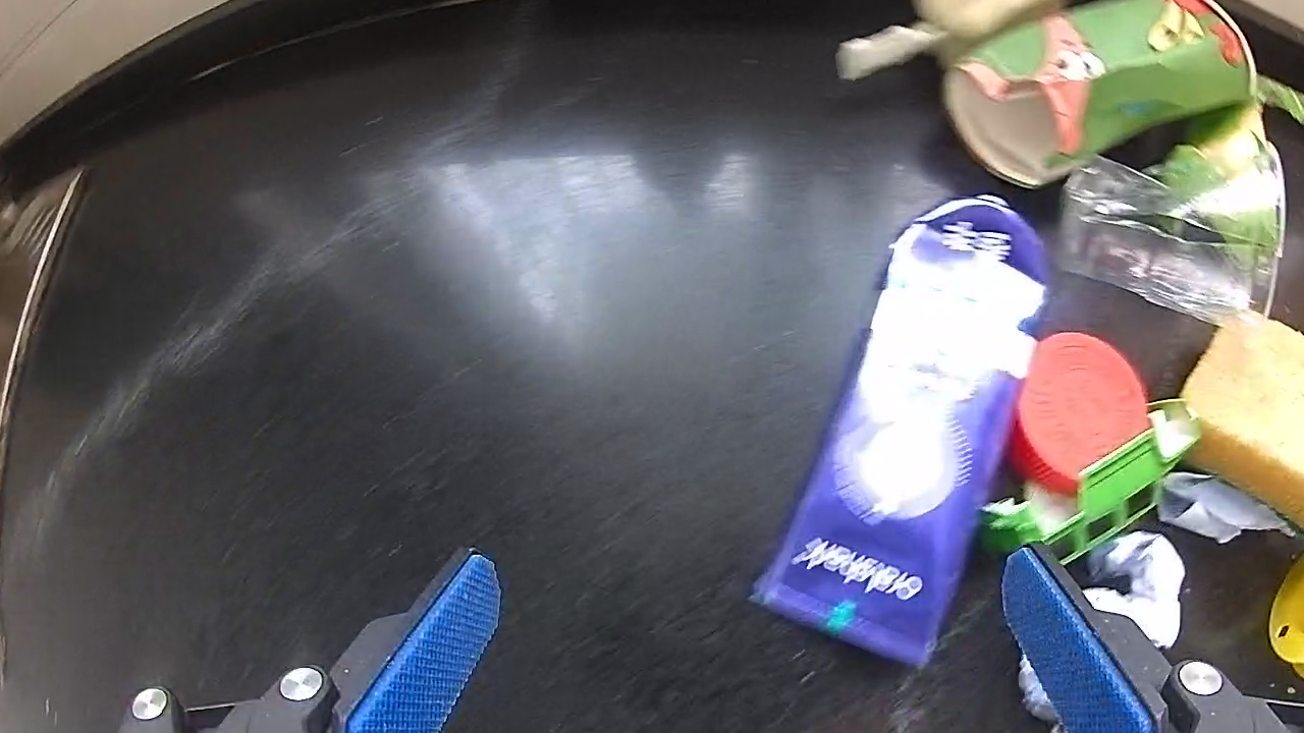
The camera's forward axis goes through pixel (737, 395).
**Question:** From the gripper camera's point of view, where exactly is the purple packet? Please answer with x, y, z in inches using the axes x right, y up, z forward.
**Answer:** (1.4, -2.0, 6.9)

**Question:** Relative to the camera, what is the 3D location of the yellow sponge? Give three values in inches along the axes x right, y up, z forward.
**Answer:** (7.3, -0.4, 6.2)

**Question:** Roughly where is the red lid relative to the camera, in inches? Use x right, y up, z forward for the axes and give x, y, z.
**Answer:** (4.3, -0.3, 7.1)

